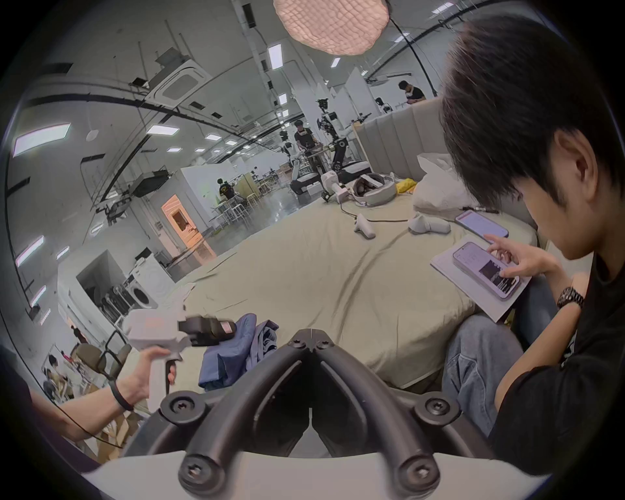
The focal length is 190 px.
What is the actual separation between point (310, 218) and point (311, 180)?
3306 millimetres

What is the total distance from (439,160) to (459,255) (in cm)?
36.9

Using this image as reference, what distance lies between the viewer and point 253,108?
21.334 feet

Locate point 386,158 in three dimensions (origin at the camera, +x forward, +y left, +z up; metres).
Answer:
(0.915, -0.421, 0.525)

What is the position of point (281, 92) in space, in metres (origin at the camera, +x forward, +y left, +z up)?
(5.345, 1.197, 6.045)

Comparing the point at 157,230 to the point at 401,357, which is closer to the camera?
the point at 401,357

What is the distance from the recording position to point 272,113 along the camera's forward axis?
22.306ft

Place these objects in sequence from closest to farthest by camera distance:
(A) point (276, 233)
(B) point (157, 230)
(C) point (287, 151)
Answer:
(A) point (276, 233), (C) point (287, 151), (B) point (157, 230)

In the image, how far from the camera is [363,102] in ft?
7.70

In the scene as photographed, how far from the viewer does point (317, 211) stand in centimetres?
106.4

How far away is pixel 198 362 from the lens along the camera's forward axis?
1.436 ft

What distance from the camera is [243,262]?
937mm

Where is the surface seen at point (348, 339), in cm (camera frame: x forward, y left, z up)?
(33.6, -7.1, -17.7)

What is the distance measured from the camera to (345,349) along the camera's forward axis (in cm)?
32.0

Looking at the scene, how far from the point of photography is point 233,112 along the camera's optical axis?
6.39 meters

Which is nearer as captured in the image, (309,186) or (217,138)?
(309,186)

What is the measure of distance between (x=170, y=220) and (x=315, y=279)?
874.8 centimetres

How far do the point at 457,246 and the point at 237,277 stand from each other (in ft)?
2.79

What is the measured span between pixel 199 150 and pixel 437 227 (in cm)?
908.9

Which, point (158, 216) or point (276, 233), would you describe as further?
point (158, 216)

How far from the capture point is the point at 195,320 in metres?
0.30

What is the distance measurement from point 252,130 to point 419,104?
346.13 inches

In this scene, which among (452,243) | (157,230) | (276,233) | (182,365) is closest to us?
(452,243)
